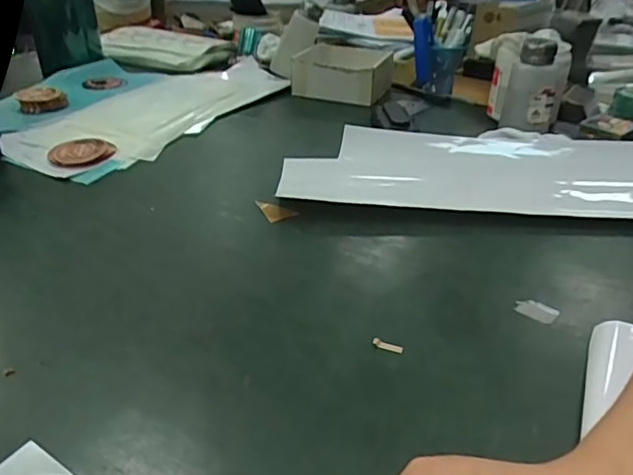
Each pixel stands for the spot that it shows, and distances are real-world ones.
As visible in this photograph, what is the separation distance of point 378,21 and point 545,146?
55.9cm

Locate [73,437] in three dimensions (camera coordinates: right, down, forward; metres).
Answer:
(-0.142, 0.117, 0.313)

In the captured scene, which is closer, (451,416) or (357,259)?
(451,416)

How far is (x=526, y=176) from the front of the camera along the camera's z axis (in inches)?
23.65

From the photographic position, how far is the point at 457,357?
0.38m

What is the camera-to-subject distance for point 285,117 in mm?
776

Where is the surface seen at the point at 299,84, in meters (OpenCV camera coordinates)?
(-0.026, -0.239, 0.842)

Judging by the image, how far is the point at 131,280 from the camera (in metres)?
0.45

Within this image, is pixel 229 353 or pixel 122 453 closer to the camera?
pixel 122 453

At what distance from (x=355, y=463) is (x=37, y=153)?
0.54 m

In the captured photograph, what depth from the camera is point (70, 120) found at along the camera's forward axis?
28.93 inches

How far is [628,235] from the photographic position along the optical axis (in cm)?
52.0

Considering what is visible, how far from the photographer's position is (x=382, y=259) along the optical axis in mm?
464

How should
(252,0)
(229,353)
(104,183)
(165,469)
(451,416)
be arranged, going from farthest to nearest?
(252,0)
(104,183)
(229,353)
(451,416)
(165,469)

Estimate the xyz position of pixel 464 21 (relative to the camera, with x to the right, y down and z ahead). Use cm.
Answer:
(25.4, -37.0, 92.4)

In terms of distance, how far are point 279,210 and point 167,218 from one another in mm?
110

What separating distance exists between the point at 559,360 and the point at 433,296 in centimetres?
10.2

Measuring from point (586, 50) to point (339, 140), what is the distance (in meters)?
0.80

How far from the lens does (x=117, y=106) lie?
2.552ft

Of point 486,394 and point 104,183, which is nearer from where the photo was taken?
point 486,394

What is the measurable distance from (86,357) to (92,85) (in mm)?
634

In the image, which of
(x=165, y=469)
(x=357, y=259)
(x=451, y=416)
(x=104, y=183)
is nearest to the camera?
(x=165, y=469)

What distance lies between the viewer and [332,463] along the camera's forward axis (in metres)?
0.31
